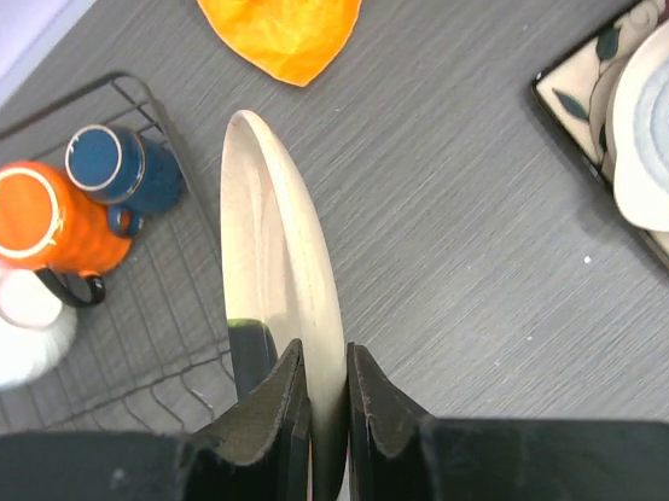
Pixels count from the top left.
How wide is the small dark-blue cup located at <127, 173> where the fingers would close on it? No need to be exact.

9 centimeters

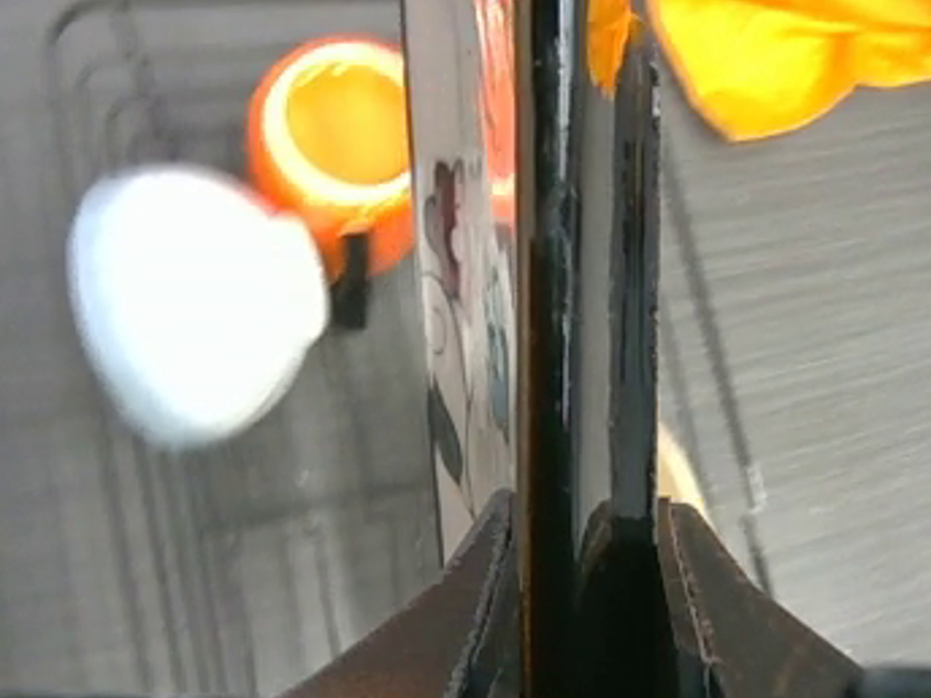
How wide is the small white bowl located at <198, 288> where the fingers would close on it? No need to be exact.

10 centimeters

